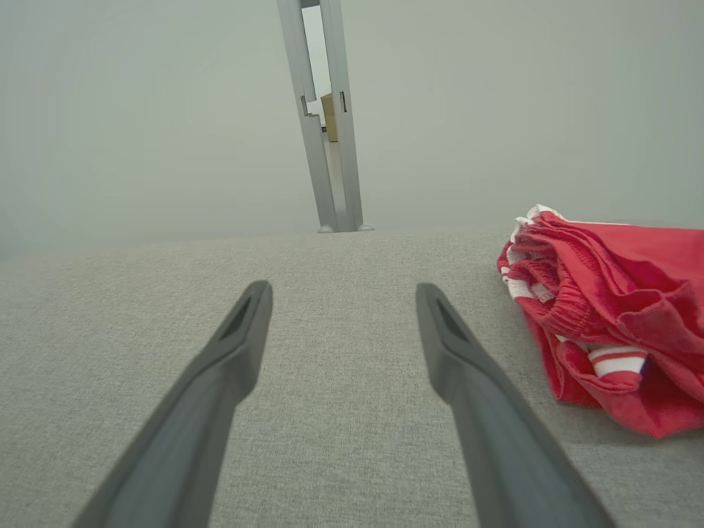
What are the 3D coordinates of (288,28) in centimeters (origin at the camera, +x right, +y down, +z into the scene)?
(-10.7, -39.9, 59.7)

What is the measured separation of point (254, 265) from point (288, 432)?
21.8cm

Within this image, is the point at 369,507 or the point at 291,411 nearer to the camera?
the point at 369,507

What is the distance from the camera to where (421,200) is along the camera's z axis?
728mm

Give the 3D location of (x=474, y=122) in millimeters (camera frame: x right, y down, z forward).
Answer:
(214, -247, 639)

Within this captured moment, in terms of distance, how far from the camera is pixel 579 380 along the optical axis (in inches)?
7.36

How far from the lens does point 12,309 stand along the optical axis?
1.259 ft

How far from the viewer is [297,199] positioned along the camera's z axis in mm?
761

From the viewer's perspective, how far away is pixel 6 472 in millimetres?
215

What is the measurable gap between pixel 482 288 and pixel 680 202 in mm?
624

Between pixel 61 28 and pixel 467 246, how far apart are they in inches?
32.30

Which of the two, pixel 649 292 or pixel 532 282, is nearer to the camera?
pixel 649 292

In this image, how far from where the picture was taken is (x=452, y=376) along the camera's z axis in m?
0.082

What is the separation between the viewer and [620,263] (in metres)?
0.194

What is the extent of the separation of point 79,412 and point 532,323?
1.086ft

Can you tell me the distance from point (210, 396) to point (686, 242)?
311 mm

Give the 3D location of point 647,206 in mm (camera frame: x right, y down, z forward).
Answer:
(549, -107, 689)

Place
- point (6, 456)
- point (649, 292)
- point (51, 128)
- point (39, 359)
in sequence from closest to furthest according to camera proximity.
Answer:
point (649, 292) → point (6, 456) → point (39, 359) → point (51, 128)

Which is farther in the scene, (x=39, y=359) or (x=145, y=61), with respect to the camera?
(x=145, y=61)

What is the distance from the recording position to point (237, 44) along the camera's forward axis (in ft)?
2.015

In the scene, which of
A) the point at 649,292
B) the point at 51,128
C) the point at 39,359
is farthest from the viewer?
the point at 51,128

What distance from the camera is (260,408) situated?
0.775 feet

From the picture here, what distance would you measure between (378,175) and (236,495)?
0.607 meters
